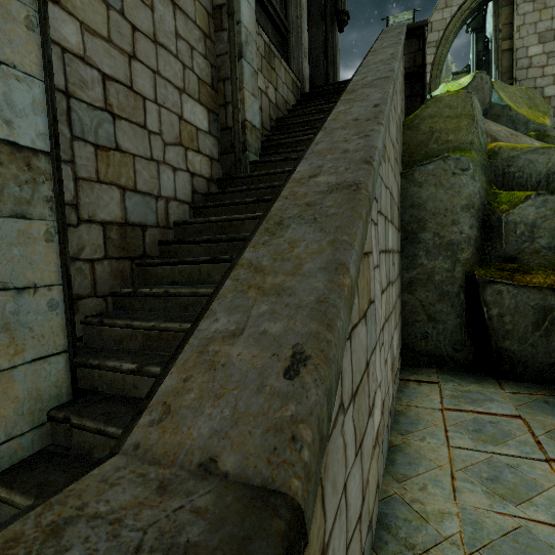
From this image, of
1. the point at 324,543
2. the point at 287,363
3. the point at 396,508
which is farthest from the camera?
the point at 396,508

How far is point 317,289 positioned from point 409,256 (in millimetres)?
4893

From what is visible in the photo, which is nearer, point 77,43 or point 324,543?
point 324,543

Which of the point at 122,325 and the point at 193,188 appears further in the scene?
the point at 193,188

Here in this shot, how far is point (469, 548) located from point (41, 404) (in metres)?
2.83

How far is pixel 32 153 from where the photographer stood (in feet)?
6.84

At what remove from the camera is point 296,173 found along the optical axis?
1.98 m

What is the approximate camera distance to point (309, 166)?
2.02 metres

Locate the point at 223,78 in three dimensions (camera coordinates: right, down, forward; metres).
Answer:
(-0.74, -2.80, 4.68)

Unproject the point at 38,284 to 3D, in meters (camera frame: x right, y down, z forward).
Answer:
(-1.46, 0.04, 2.10)

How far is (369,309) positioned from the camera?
77.9 inches

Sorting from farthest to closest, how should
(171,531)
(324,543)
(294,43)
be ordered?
(294,43), (324,543), (171,531)

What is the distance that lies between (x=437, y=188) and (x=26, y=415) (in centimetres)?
594

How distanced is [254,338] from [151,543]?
1.78 feet

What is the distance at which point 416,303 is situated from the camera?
537 centimetres

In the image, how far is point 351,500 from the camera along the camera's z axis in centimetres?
148

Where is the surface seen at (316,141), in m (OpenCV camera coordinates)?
(0.29, -0.98, 2.35)

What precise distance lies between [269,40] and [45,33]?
5166mm

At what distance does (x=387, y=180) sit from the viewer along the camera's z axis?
331 centimetres

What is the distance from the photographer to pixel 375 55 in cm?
473

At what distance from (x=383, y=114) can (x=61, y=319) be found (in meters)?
2.70

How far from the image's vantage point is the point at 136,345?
2.62 metres

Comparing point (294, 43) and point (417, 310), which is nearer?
point (417, 310)
